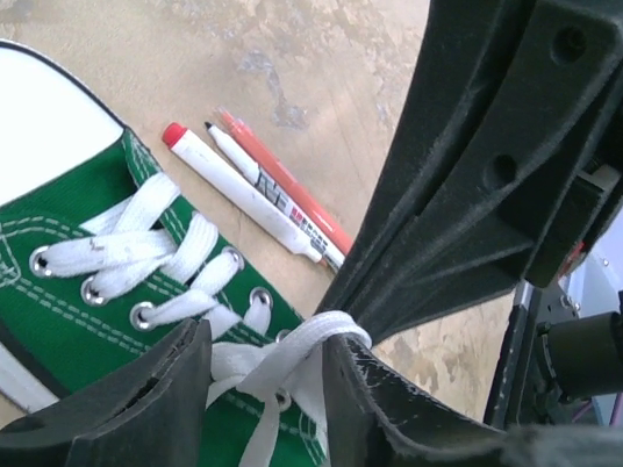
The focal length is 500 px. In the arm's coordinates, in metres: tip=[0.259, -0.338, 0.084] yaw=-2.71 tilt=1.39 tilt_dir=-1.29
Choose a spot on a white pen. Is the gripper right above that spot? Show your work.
White pen: pixel (186, 143)
Spot straight below the gripper: (242, 340)
Gap right in the image ≈ -0.007 m
Gap up in the image ≈ 0.108 m
Image right, in the arm's axes = (cos(yaw), sin(yaw)) = (cos(-2.71), sin(-2.71)) = (-0.908, -0.418)
Image up, in the arm's axes = (-sin(yaw), cos(yaw)) = (0.418, -0.908)
Move = gap right × image right + gap up × image up = -0.007 × (-0.908, -0.418) + 0.108 × (0.418, -0.908) = (0.051, -0.095) m
New position = tip + move = (0.259, -0.338) + (0.051, -0.095) = (0.310, -0.433) m
Length of the move = √(0.051² + (-0.095)²) = 0.108 m
Lined up (within 0.02 m)? 0.108 ≥ 0.02, so no
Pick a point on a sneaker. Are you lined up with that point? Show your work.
Sneaker: pixel (59, 256)
Spot straight below the gripper: (242, 340)
Gap right in the image ≈ -0.054 m
Gap up in the image ≈ 0.018 m
Image right, in the arm's axes = (cos(yaw), sin(yaw)) = (cos(-2.71), sin(-2.71)) = (-0.908, -0.418)
Image up, in the arm's axes = (-sin(yaw), cos(yaw)) = (0.418, -0.908)
Move = gap right × image right + gap up × image up = -0.054 × (-0.908, -0.418) + 0.018 × (0.418, -0.908) = (0.057, 0.006) m
New position = tip + move = (0.259, -0.338) + (0.057, 0.006) = (0.316, -0.332) m
Length of the move = √(0.057² + 0.006²) = 0.057 m
Lined up (within 0.02 m)? 0.057 ≥ 0.02, so no
